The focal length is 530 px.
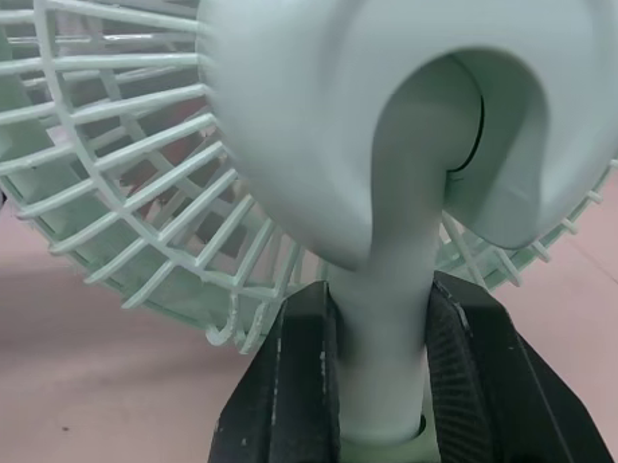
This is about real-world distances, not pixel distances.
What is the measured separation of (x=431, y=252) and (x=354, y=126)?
0.103ft

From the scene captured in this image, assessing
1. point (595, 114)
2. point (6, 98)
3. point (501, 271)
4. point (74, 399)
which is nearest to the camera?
point (595, 114)

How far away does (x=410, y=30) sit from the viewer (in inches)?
2.14

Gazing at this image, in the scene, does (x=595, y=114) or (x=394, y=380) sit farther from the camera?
(x=394, y=380)

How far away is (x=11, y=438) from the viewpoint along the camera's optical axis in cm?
21.8

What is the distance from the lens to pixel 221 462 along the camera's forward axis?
0.06 metres

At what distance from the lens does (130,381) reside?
0.24 m

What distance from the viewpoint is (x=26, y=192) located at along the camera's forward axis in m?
0.09

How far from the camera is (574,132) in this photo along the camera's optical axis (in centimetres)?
5.9

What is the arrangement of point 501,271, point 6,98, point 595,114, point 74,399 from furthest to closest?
point 74,399 > point 501,271 > point 6,98 > point 595,114

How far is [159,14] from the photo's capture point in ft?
0.25

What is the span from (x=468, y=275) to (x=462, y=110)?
0.05m

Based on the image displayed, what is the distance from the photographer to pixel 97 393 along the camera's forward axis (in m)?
0.24

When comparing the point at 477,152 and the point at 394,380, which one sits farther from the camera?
the point at 394,380

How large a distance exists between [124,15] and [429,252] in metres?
0.06

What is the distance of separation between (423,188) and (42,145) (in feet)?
0.19

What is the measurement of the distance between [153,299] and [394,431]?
0.05 meters

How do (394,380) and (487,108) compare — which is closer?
(487,108)

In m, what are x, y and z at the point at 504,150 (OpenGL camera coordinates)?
(0.024, 0.010, -0.063)

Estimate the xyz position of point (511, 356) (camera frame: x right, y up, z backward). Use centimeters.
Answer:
(2.5, -1.6, -6.5)

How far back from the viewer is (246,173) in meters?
0.06

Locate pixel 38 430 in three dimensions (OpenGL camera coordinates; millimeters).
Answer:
(-112, -83, -221)

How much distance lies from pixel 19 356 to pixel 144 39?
23.4 cm
